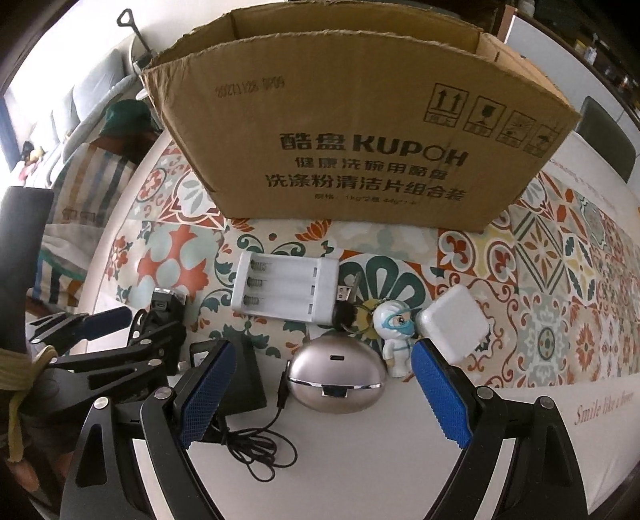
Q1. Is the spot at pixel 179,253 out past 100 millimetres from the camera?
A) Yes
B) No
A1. A

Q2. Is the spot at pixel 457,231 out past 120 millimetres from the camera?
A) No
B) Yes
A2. B

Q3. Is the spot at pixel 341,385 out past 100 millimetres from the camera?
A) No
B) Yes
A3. B

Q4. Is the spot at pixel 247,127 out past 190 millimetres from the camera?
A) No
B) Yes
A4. A

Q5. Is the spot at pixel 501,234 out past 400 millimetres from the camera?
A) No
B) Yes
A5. A

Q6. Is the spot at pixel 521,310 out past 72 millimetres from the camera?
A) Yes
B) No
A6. A

